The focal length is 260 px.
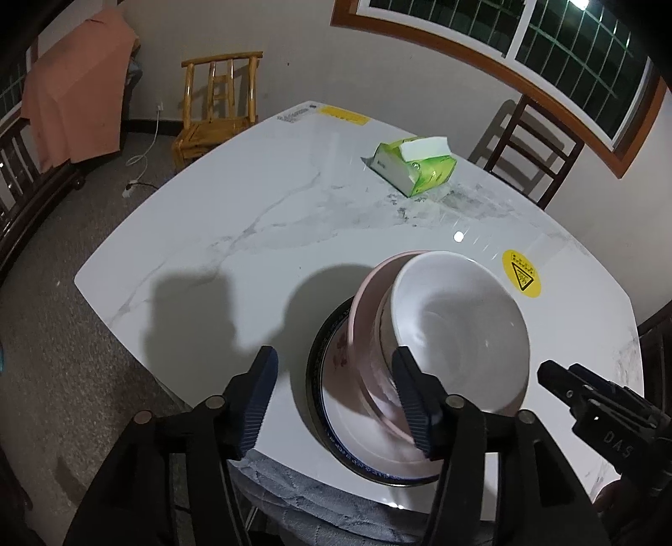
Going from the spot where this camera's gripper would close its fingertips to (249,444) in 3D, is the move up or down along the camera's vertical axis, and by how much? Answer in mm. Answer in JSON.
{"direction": "down", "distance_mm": 17}

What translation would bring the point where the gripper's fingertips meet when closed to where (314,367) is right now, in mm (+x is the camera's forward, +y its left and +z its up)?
(69, 16, -31)

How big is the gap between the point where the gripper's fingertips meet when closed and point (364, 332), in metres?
0.04

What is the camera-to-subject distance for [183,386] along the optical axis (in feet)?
0.66

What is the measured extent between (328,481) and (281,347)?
135mm

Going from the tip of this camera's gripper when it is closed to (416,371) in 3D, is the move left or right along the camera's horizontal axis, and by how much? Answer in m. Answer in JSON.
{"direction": "right", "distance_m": 0.032}

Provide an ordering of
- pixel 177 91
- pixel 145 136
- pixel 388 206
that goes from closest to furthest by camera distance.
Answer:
pixel 388 206 → pixel 177 91 → pixel 145 136

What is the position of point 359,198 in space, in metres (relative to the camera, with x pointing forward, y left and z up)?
(0.374, -0.037, 0.132)

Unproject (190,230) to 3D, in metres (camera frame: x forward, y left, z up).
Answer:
(0.296, 0.189, 0.072)

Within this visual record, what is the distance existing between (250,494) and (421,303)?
37.8 cm

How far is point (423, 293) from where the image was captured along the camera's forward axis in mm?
182

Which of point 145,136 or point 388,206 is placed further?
point 145,136

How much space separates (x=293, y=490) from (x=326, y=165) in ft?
1.55

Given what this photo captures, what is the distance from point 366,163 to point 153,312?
16.28 inches

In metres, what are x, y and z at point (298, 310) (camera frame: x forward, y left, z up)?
(0.263, 0.037, -0.026)

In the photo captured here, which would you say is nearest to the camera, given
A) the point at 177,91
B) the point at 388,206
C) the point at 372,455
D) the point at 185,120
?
the point at 372,455

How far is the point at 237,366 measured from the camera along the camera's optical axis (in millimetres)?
222

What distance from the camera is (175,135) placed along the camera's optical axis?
1417 mm

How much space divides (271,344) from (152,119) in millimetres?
2248

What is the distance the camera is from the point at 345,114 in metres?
0.56

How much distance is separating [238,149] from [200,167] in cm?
8.1

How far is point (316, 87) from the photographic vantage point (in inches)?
38.03

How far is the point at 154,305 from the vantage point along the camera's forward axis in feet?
0.77

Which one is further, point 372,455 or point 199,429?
point 372,455

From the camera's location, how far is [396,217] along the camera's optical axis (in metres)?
0.36

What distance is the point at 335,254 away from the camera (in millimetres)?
309
